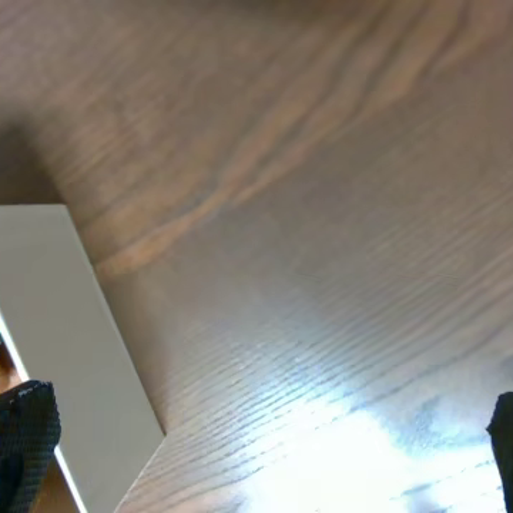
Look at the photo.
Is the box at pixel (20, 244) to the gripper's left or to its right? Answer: left
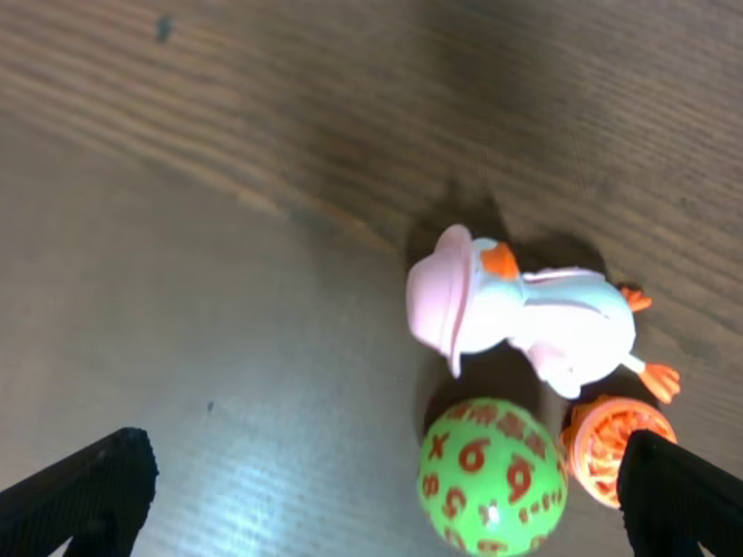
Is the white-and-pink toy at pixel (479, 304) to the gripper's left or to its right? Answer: right
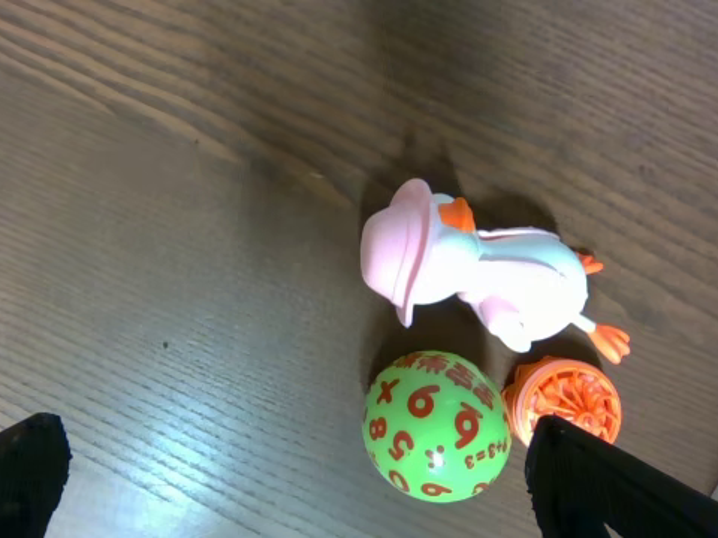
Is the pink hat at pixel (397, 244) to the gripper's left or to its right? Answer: right
